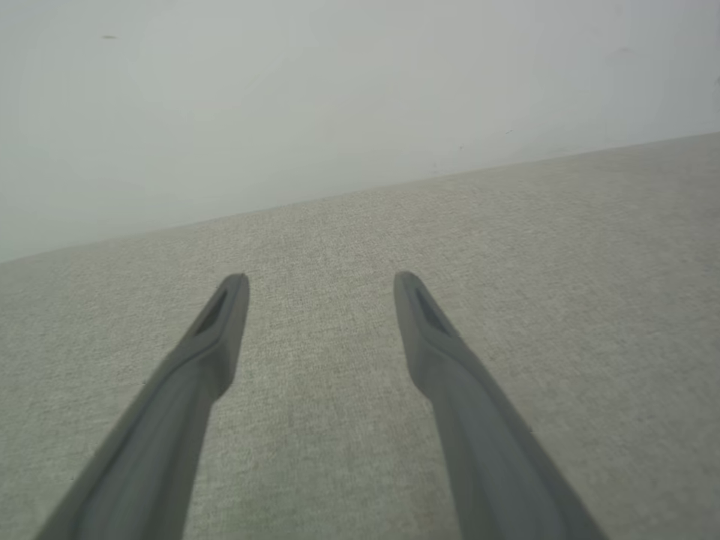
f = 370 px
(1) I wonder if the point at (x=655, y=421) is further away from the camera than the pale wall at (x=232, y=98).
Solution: no
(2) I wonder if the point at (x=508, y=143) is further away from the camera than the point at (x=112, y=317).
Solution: yes
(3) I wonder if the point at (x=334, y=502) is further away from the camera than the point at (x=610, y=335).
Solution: no
